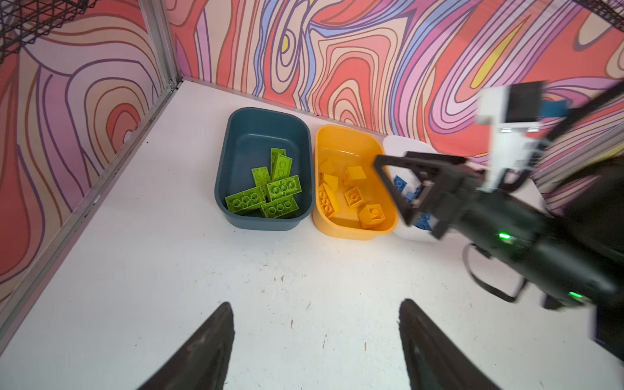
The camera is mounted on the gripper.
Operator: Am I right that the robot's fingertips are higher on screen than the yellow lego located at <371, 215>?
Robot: No.
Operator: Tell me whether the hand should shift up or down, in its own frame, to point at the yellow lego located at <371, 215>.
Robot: Shift down.
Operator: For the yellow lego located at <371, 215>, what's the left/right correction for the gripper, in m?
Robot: That's 0.119 metres to the right.
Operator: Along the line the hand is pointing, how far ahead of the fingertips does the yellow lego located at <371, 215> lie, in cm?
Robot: 30.4 centimetres along the approach axis.
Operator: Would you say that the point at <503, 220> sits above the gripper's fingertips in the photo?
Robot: Yes.
